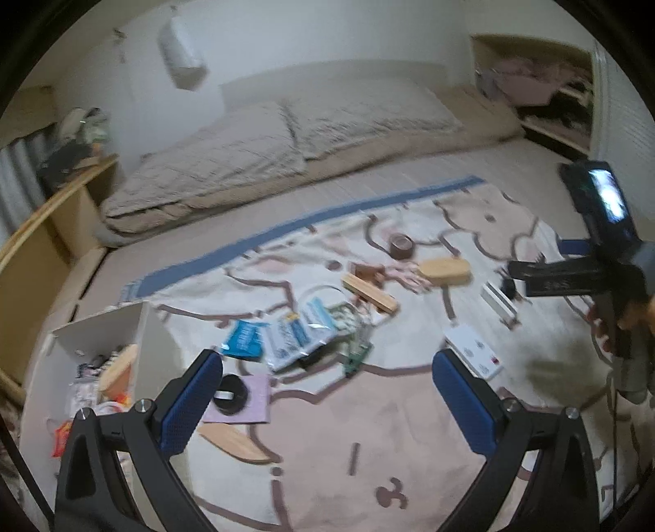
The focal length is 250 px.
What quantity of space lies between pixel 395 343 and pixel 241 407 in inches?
8.03

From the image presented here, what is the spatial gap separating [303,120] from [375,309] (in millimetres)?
711

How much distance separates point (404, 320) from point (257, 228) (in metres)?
0.423

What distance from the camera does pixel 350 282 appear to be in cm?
36.8

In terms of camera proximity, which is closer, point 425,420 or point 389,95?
point 425,420

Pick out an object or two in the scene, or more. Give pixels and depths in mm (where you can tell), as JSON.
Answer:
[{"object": "low mattress", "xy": [409, 135], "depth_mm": 748}, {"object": "closet nook", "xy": [545, 82]}, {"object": "rumpled quilt", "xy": [213, 164], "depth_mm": 671}]

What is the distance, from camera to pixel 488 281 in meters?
0.308

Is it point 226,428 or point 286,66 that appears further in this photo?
point 286,66

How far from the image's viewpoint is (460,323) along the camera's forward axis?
11.64 inches

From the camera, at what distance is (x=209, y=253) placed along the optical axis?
1.664 ft

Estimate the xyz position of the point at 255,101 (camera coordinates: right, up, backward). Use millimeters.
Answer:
(-293, 758, -836)

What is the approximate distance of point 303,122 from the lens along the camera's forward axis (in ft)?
2.380

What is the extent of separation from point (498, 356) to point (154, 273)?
26.47 inches

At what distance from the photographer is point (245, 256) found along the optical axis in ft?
1.467

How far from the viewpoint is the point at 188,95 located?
0.725 m

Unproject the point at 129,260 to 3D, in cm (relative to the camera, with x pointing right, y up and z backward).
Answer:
(-58.8, 6.1, -59.0)

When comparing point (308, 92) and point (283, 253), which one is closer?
point (283, 253)

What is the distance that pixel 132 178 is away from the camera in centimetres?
63.9
